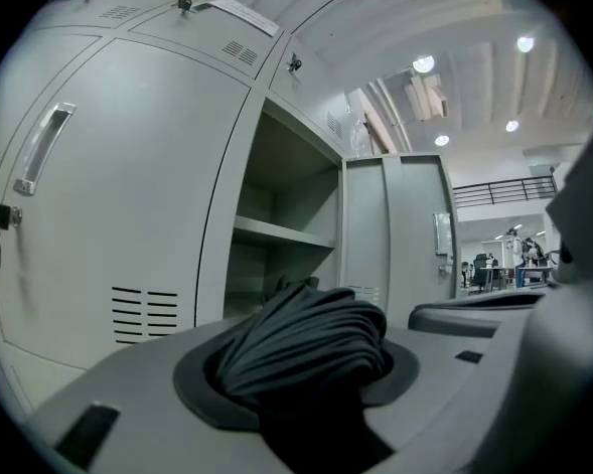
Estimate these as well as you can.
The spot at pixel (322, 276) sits 16 inches from the camera.
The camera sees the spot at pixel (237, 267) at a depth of 23 inches.
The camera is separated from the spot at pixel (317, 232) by 18 inches.
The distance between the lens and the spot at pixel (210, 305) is 6 inches.
